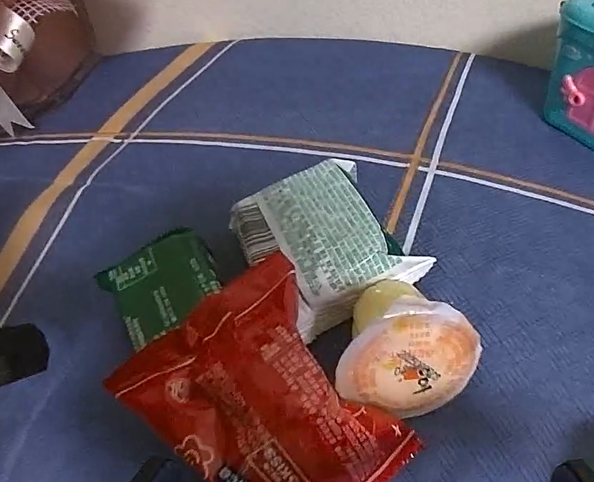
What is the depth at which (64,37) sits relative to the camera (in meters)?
0.354

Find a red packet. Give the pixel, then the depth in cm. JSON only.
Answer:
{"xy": [269, 422], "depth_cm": 10.7}

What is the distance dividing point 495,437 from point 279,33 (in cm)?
35.0

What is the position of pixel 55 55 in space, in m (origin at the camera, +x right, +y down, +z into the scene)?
(-0.236, -0.190, 0.357)

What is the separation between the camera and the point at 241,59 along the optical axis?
1.116 ft

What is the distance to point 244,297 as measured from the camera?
0.134m

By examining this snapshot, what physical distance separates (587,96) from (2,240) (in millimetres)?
369

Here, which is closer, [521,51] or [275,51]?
[521,51]

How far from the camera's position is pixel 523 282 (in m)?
0.164

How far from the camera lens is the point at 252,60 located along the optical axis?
0.335 m

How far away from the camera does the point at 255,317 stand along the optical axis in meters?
0.128

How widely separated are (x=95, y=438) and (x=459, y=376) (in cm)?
14.3

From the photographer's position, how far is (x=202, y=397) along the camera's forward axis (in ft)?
0.379

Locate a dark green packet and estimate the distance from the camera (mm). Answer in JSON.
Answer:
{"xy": [158, 289], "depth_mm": 166}

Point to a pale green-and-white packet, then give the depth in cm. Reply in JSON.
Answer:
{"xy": [316, 235], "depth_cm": 16.5}

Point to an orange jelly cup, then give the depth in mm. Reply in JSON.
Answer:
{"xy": [409, 368], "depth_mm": 127}

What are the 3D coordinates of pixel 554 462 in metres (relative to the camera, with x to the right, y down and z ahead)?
(0.087, 0.073, 0.117)

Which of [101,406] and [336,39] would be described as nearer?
[101,406]

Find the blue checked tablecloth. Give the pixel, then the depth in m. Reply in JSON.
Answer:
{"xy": [571, 285], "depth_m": 0.159}

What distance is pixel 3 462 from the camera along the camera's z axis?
6.03 inches

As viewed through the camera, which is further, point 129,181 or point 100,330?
point 129,181

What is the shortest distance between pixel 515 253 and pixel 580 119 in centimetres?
11.1
